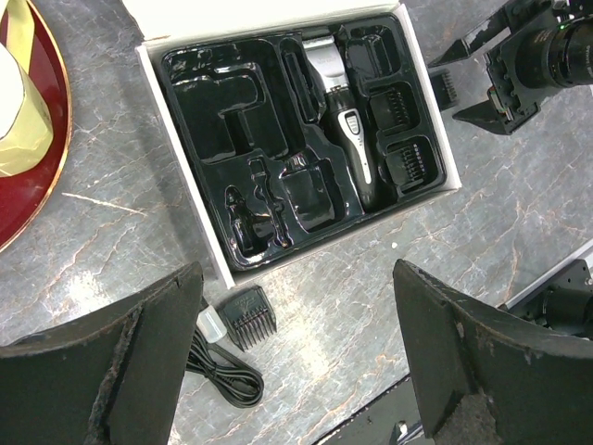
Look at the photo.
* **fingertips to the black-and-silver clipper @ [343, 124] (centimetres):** 24.0
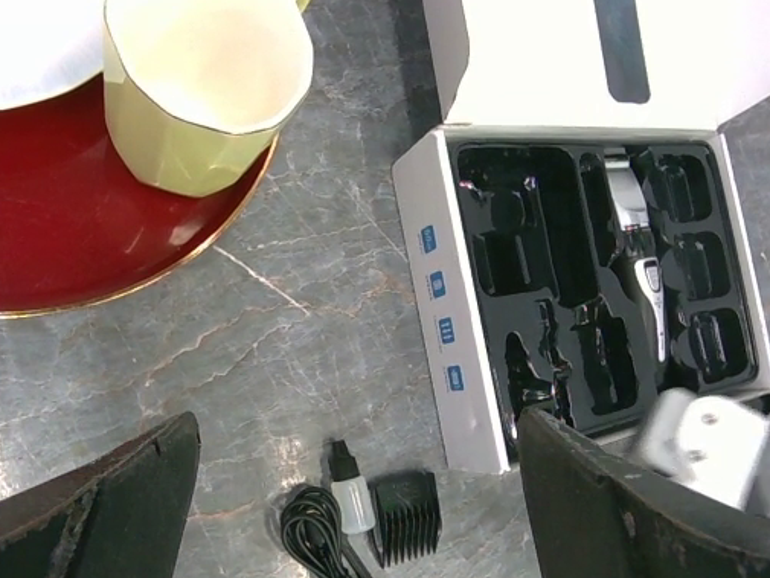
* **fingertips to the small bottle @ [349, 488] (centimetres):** 20.8
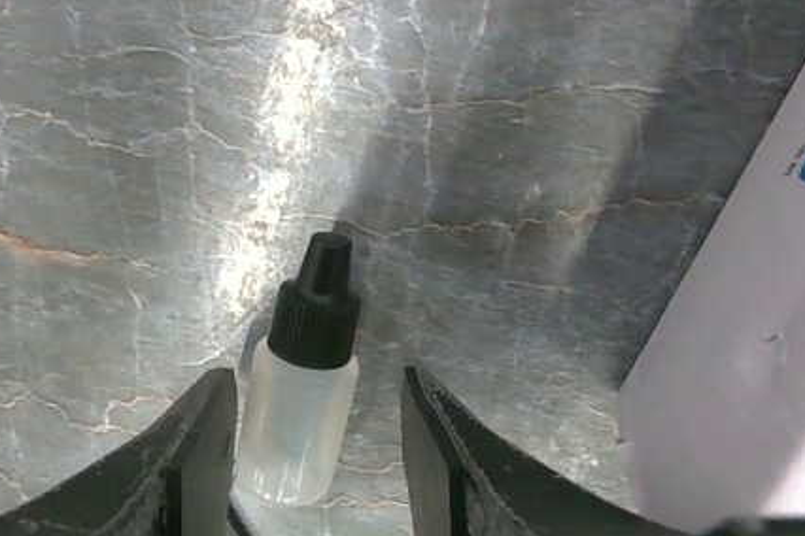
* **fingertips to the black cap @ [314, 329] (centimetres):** 1.6
